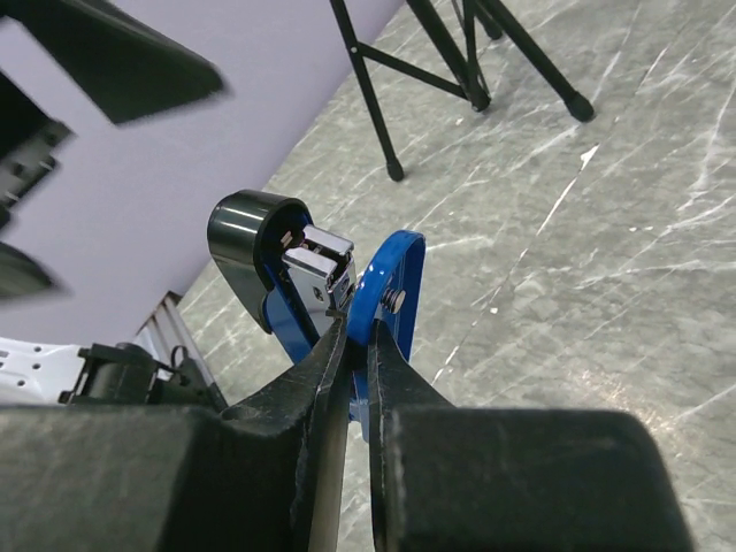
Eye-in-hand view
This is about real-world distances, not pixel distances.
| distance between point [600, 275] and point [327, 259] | 0.277m |
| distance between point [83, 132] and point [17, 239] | 0.178m |
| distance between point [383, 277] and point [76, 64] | 0.161m |
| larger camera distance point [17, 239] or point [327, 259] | point [17, 239] |
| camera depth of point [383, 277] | 0.120m |
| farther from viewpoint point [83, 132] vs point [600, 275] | point [83, 132] |
